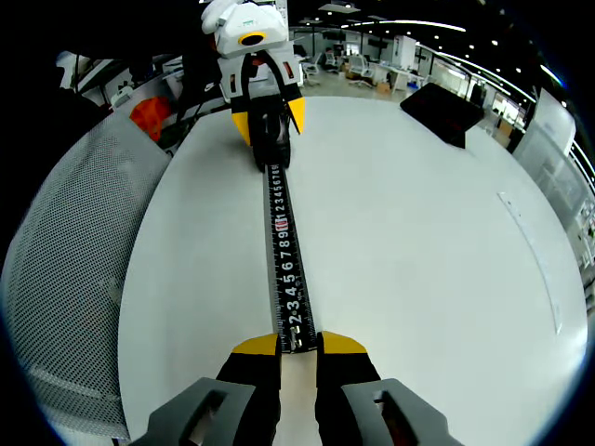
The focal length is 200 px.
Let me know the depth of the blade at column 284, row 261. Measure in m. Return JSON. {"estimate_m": 0.155}
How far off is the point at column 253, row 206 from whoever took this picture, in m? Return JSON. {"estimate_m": 0.201}
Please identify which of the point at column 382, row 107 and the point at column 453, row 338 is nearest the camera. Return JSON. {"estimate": "point at column 453, row 338"}
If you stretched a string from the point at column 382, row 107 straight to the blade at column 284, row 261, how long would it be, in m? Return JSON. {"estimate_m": 0.498}
